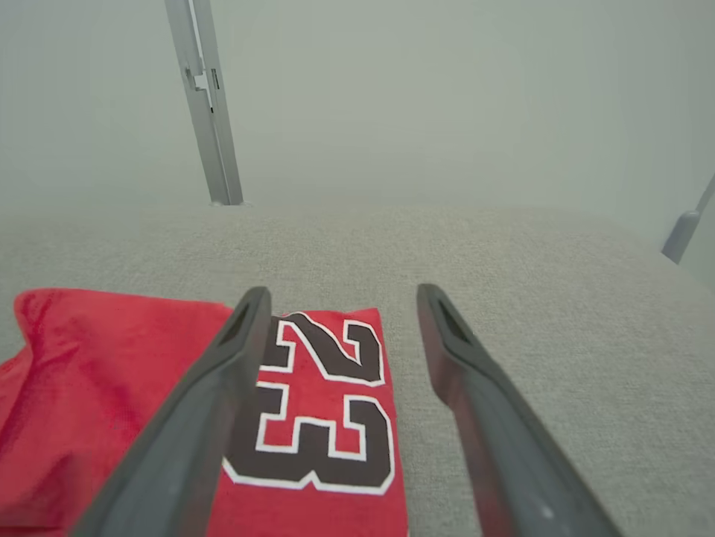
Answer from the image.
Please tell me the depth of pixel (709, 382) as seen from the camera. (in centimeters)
About 26 centimeters.

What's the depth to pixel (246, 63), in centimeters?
About 64 centimeters.

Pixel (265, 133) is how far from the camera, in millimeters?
About 711 millimeters.

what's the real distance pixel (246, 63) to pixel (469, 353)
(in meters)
About 0.72 meters.

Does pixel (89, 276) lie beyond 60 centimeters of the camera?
No.

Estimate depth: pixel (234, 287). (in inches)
About 12 inches.

